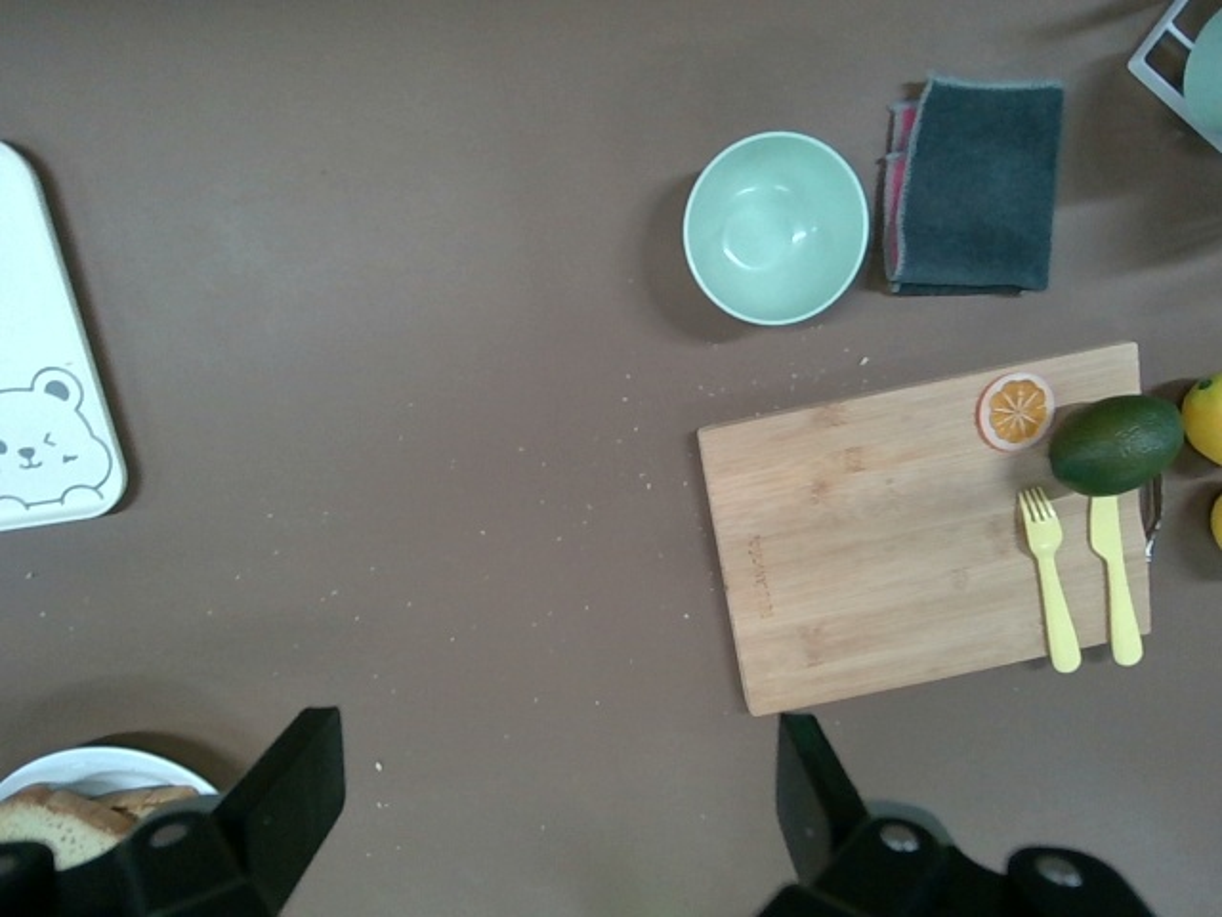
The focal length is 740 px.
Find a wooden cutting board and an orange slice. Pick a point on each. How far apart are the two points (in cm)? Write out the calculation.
Wooden cutting board: pixel (881, 568), depth: about 56.7 cm
Orange slice: pixel (1016, 405), depth: about 53.9 cm
Gap in the image plane: about 15.2 cm
Depth gap = 56.7 - 53.9 = 2.8 cm
Distance = sqrt(gap in the image plane^2 + depth gap^2) = sqrt(15.2^2 + 2.8^2) = 15.5 cm
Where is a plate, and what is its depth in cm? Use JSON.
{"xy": [96, 768], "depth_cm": 57.3}
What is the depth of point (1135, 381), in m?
0.542
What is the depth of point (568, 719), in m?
0.602
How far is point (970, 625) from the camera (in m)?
0.580
